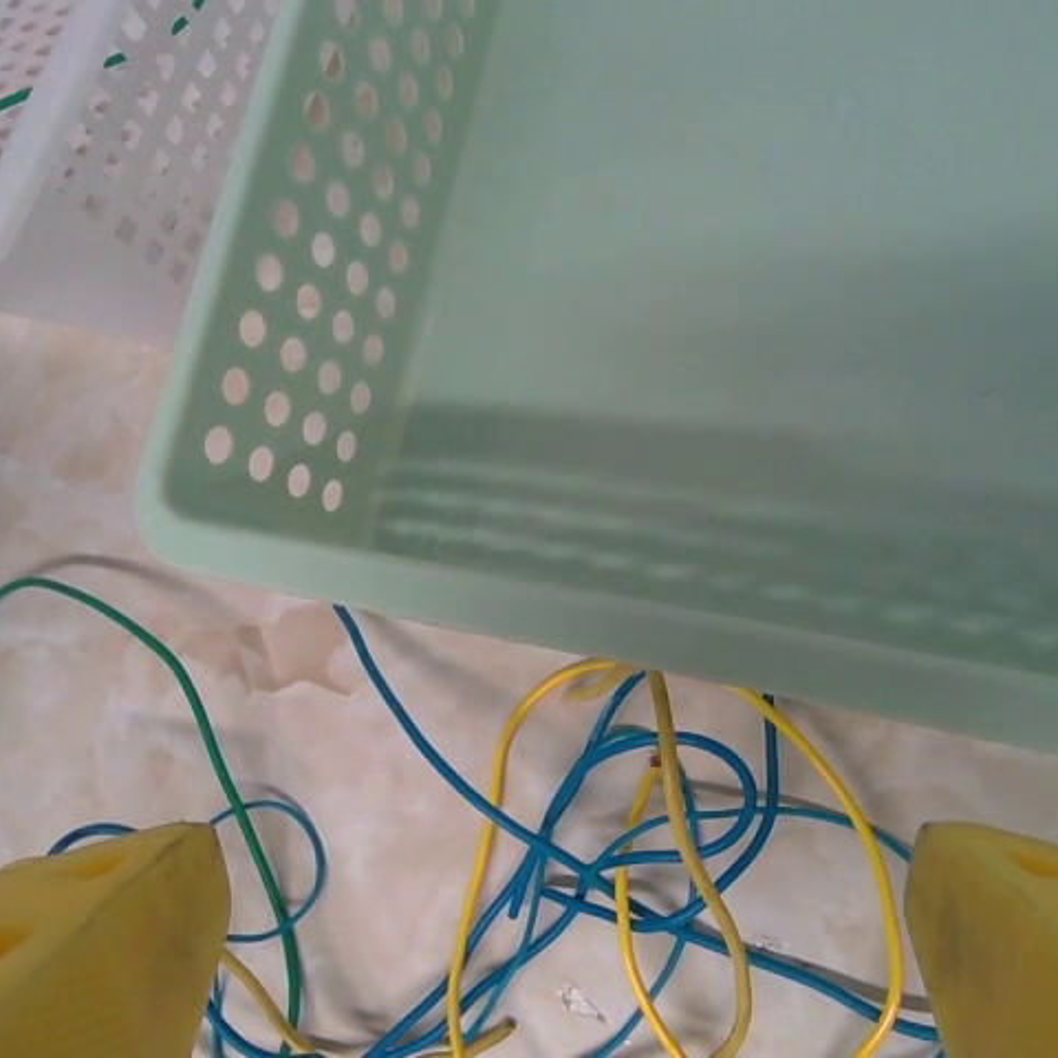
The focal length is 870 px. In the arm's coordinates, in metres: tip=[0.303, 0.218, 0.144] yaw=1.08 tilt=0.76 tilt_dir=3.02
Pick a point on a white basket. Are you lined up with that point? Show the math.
White basket: pixel (65, 210)
Where the gripper would land, going straight down: (735, 804)
Error right in the image ≈ -0.138 m
Error up in the image ≈ 0.138 m
Image right, in the arm's axes = (cos(yaw), sin(yaw)) = (cos(1.08), sin(1.08)) = (0.471, 0.882)
Image up, in the arm's axes = (-sin(yaw), cos(yaw)) = (-0.882, 0.471)
Move = error right × image right + error up × image up = -0.138 × (0.471, 0.882) + 0.138 × (-0.882, 0.471) = (-0.187, -0.057) m
Target = tip + move = (0.303, 0.218) + (-0.187, -0.057) = (0.116, 0.161) m
Length of the move = √((-0.187)² + (-0.057)²) = 0.195 m
Lined up (within 0.02 m)? 0.195 ≥ 0.02, so no
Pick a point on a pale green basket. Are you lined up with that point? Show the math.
Pale green basket: pixel (785, 347)
Where the gripper would land, going straight down: (735, 804)
Error right in the image ≈ 0.020 m
Error up in the image ≈ 0.119 m
Image right, in the arm's axes = (cos(yaw), sin(yaw)) = (cos(1.08), sin(1.08)) = (0.471, 0.882)
Image up, in the arm's axes = (-sin(yaw), cos(yaw)) = (-0.882, 0.471)
Move = error right × image right + error up × image up = 0.020 × (0.471, 0.882) + 0.119 × (-0.882, 0.471) = (-0.096, 0.074) m
Target = tip + move = (0.303, 0.218) + (-0.096, 0.074) = (0.207, 0.292) m
Length of the move = √((-0.096)² + 0.074²) = 0.121 m
Lined up (within 0.02 m)? 0.121 ≥ 0.02, so no
